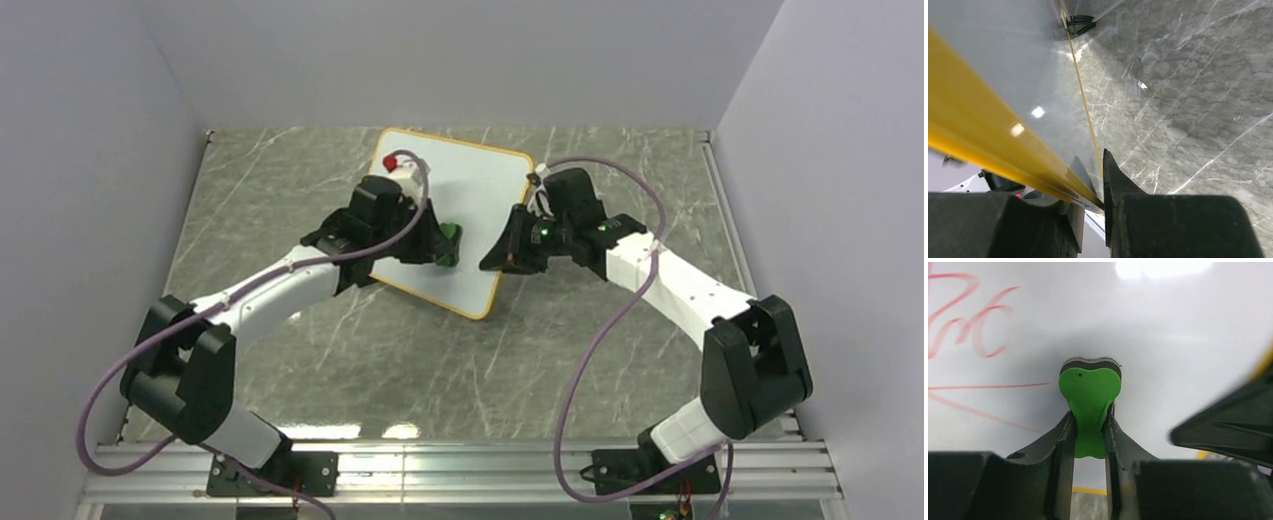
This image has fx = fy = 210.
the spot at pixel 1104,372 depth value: 0.120m.
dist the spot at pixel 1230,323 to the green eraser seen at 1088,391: 0.092m.
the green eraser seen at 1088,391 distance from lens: 0.123m.
